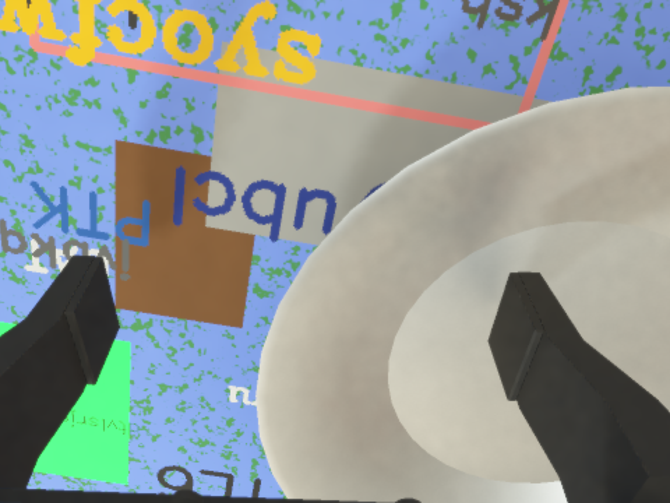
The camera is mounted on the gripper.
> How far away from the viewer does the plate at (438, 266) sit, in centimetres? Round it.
15 centimetres.
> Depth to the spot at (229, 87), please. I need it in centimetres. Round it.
13 centimetres.
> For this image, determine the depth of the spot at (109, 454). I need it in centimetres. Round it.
19 centimetres.
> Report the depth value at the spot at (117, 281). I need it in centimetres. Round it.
16 centimetres.
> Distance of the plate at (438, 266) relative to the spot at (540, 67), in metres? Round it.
0.05 metres.
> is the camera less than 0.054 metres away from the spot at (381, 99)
No.
